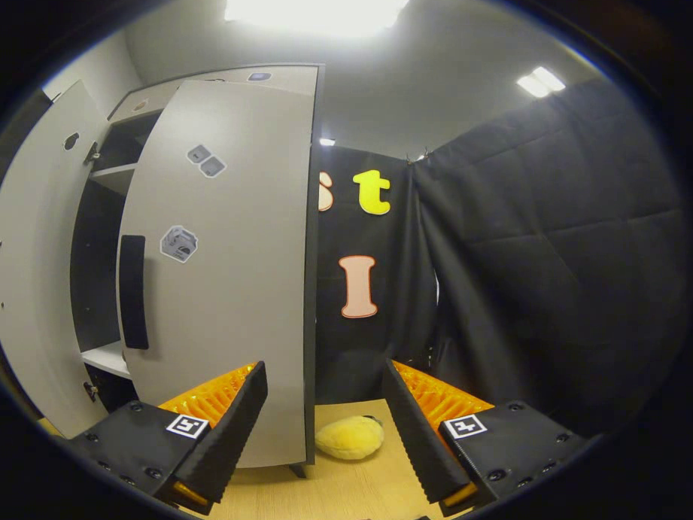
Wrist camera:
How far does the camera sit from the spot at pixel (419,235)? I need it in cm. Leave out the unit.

109.8

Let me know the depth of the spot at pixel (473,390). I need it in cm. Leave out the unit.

69.3

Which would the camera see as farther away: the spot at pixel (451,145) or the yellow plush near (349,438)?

spot at pixel (451,145)

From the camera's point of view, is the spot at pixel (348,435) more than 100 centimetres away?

no

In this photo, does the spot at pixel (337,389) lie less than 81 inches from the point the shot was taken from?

yes

